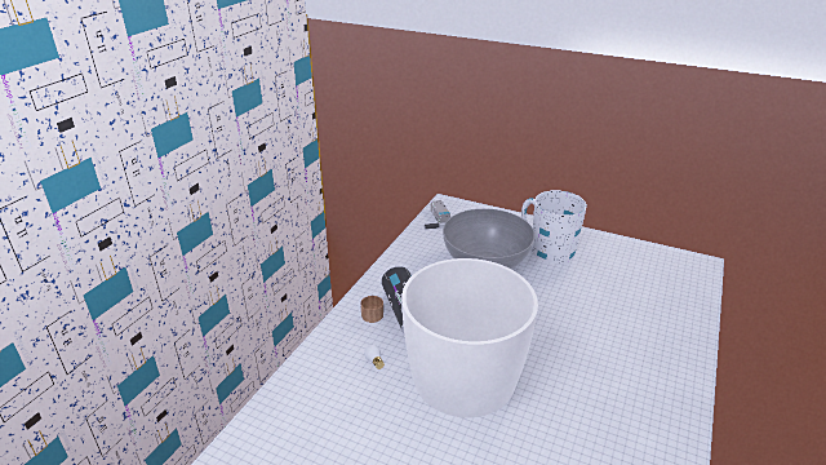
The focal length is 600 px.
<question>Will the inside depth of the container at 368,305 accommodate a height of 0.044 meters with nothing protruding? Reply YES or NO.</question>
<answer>NO</answer>
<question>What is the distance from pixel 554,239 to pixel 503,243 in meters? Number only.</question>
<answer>0.097</answer>
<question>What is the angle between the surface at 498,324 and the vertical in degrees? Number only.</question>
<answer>8</answer>
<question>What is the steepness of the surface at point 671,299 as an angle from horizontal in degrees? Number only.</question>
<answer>0</answer>
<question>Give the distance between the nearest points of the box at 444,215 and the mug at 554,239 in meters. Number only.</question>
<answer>0.147</answer>
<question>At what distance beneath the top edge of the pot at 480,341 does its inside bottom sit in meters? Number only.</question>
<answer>0.144</answer>
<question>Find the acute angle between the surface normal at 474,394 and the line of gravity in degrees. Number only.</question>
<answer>82</answer>
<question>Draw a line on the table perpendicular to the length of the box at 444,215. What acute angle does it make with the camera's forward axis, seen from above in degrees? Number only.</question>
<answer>73</answer>
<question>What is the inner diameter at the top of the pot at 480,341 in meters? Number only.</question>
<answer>0.170</answer>
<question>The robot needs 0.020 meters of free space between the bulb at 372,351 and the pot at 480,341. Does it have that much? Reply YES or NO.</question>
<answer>YES</answer>
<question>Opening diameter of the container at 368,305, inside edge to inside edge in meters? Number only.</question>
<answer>0.035</answer>
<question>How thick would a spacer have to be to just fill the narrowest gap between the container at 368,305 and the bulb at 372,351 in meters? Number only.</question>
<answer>0.070</answer>
